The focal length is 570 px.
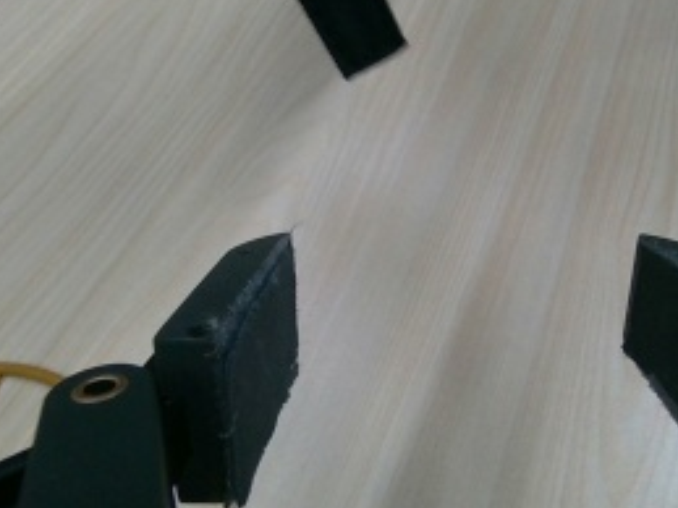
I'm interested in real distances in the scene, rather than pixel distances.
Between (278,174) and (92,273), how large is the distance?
0.301ft

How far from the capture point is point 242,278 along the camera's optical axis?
0.291 ft

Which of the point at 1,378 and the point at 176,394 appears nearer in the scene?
the point at 176,394

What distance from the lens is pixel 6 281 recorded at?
27.0cm

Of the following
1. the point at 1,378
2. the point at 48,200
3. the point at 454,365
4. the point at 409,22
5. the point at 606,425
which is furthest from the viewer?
the point at 409,22

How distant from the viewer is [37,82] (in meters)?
0.342

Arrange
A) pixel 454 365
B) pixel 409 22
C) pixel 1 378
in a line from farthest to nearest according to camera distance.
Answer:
pixel 409 22 > pixel 1 378 > pixel 454 365

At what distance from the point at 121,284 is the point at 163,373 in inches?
7.73

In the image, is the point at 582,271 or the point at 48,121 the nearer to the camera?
the point at 582,271

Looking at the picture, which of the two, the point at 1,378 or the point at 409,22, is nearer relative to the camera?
the point at 1,378

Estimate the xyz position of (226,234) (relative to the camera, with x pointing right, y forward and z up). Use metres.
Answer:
(-0.049, 0.262, 0.009)

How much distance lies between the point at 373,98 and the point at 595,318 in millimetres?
156

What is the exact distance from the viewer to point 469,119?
27.2 centimetres

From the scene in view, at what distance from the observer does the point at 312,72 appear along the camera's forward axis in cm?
30.8

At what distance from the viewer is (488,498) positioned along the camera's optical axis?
0.185 m

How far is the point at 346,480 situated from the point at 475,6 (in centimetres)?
26.1

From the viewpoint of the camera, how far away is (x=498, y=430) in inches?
7.70

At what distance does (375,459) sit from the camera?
19.9cm

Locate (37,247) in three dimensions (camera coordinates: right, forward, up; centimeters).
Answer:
(-13.5, 27.7, 0.3)

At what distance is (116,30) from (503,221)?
0.867 feet

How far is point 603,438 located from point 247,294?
0.157 metres

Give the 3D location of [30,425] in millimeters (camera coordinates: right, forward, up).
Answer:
(-115, 231, -64)

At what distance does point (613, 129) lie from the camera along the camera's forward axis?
0.831 ft
